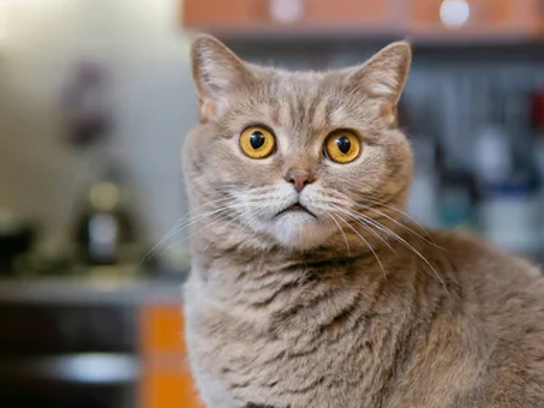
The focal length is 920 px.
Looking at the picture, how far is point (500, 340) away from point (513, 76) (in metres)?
1.84

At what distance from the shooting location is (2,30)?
276cm

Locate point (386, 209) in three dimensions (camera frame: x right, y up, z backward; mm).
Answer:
(118, -6, -950)

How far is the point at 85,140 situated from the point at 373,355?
6.61 ft

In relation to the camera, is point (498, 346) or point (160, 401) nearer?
point (498, 346)

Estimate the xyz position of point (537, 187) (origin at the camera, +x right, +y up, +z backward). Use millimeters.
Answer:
(700, 45, -2408)

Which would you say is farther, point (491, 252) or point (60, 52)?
point (60, 52)

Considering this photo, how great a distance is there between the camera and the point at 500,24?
2.26m

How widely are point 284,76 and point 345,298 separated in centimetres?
24

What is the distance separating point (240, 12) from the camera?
2.35 meters

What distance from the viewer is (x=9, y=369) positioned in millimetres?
2217

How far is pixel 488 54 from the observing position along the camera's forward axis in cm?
258

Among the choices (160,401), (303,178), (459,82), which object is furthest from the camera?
(459,82)

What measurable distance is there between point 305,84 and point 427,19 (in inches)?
55.2

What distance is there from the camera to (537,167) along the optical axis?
2493mm

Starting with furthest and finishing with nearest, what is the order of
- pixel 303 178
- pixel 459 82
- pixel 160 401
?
pixel 459 82, pixel 160 401, pixel 303 178

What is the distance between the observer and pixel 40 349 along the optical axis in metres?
2.22

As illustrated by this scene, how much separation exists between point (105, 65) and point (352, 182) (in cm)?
198

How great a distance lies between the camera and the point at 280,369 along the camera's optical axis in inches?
35.5

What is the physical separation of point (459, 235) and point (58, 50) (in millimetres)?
1983

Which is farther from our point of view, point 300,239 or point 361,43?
point 361,43

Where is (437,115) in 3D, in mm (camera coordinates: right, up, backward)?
(470, 253, -2608)

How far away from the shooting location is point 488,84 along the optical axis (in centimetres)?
260
